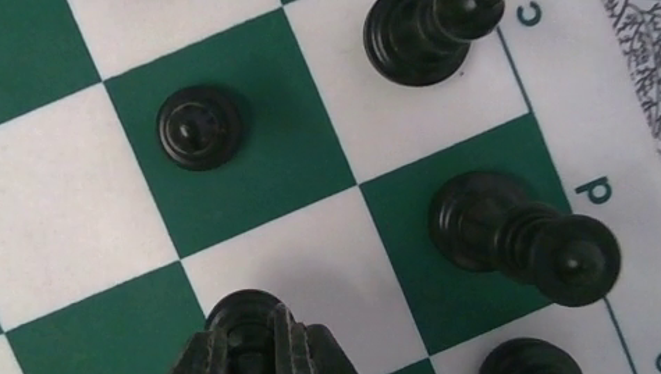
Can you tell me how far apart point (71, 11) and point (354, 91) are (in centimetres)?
5.6

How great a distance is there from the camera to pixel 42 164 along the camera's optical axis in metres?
0.107

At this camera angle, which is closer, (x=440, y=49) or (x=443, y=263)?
(x=440, y=49)

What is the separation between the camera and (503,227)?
97 mm

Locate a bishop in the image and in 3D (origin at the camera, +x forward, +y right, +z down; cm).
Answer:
[430, 27], at (9.4, 1.5, -2.5)

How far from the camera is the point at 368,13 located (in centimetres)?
11.4

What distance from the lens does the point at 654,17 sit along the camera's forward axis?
12.5 cm

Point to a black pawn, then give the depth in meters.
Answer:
(249, 314), 0.104 meters

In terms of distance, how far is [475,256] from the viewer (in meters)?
0.112

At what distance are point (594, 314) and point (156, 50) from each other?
0.100 metres

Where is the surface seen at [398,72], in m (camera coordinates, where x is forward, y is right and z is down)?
(0.110, 0.012, -0.021)

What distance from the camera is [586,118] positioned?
0.404ft

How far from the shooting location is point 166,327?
114 millimetres

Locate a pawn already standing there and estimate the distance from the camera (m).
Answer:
(201,127), 0.090 m

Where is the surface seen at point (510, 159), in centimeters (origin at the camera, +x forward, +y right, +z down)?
(12.2, 3.4, -0.6)

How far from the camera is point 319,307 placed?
0.118m

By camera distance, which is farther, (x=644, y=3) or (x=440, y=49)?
(x=644, y=3)

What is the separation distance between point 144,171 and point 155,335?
3.2cm

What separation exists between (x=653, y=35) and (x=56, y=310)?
0.129 meters
